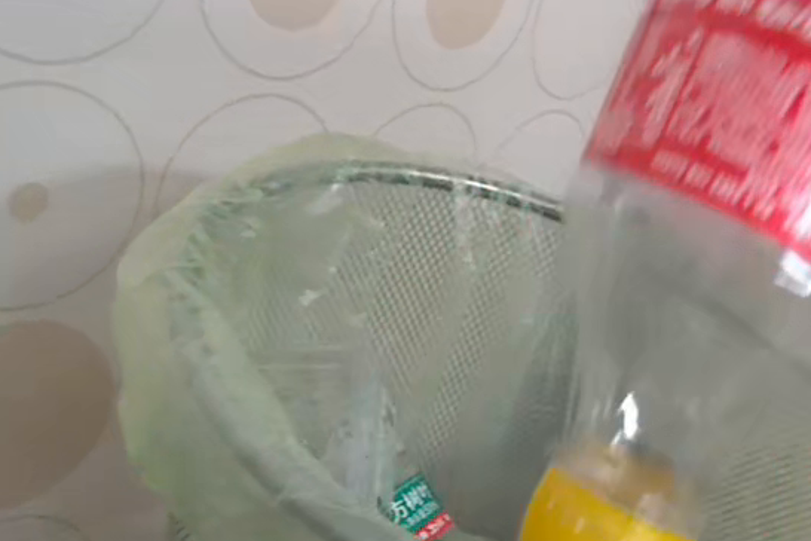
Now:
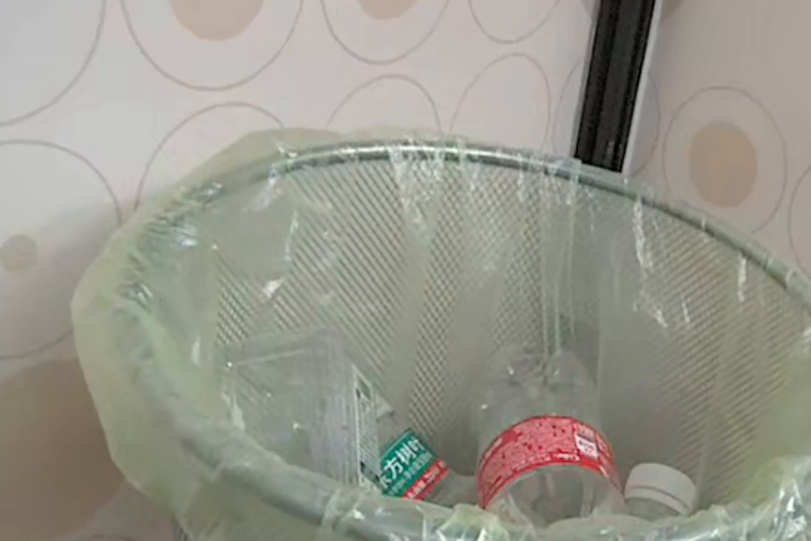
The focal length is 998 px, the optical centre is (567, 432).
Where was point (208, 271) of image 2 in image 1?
[254, 267]
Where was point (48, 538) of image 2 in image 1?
out of view
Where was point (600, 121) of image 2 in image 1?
hidden
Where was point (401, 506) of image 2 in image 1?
out of view
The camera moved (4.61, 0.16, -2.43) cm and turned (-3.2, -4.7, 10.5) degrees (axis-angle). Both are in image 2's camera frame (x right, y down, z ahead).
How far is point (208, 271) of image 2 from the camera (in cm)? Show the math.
Same point in image 1: (254, 267)
Lens distortion: small, but non-square pixels can throw off triangulation
Depth by eye ≈ 37.5 cm
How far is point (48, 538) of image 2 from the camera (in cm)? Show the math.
Same point in image 1: out of view, so can't triangulate
Depth by eye ≈ 56.1 cm
